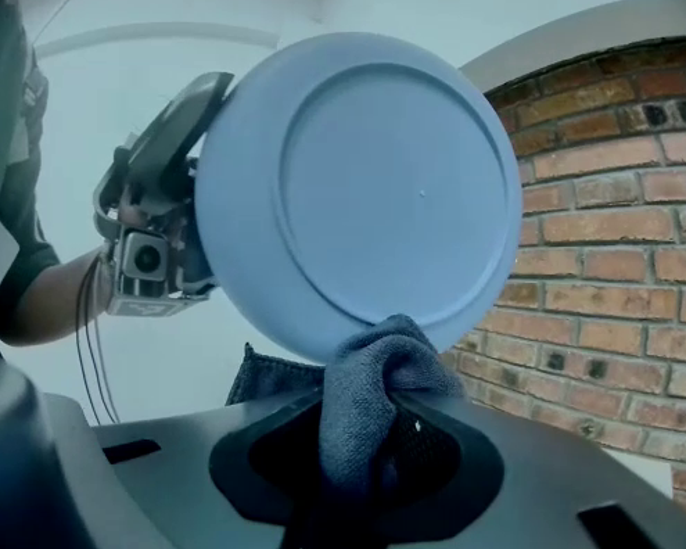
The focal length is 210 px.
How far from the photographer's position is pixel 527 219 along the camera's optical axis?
0.310 meters

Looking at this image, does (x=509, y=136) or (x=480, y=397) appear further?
(x=480, y=397)

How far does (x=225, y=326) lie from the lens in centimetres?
55.6

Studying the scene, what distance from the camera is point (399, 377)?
0.091 metres

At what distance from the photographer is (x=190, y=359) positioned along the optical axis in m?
0.501

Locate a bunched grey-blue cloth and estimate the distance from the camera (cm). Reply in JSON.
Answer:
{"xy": [372, 397], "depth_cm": 7.6}

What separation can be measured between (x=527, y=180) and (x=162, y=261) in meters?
0.532

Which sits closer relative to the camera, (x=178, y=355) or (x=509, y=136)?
(x=509, y=136)

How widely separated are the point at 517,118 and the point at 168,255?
22.81 inches

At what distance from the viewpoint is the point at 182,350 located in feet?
1.634

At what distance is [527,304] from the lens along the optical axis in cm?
31.4

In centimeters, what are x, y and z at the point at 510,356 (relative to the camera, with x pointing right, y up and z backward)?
(34.5, -16.8, -33.8)

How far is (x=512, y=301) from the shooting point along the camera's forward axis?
34.2 cm

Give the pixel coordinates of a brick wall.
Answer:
[625,279]

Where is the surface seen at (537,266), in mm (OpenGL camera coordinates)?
(357, 18, -298)

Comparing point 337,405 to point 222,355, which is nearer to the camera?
point 337,405

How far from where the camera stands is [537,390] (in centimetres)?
27.9

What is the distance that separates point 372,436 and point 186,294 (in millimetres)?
147

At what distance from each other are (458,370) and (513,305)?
219 millimetres
